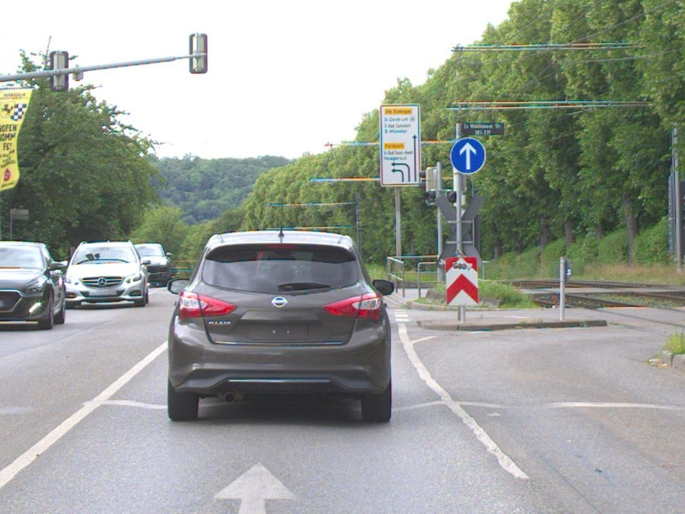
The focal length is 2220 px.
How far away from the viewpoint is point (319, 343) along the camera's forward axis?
16661mm

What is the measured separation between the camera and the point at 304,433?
16.7m

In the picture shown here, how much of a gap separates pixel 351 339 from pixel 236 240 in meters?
1.55

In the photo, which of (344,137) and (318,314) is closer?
(318,314)

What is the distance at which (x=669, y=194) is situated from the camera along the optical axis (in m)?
79.1

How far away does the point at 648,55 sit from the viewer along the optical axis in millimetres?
77874

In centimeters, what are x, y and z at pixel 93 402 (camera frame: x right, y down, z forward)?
(-221, 129, 1974)

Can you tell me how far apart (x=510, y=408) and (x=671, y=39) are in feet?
192

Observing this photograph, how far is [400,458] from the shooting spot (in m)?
15.0

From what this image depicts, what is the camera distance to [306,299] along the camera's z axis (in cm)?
1663

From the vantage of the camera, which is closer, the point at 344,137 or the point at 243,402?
the point at 243,402

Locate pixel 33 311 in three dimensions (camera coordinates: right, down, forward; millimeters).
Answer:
(-4984, 875, 35799)

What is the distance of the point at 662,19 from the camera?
76.6 meters

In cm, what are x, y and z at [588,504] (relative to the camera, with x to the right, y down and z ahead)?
(136, 136, 1229)

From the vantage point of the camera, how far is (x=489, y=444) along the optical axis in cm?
1566

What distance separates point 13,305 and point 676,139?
1785 inches

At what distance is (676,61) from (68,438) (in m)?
55.2

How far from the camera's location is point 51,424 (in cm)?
1750

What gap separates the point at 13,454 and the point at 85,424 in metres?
2.21

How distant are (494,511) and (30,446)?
188 inches
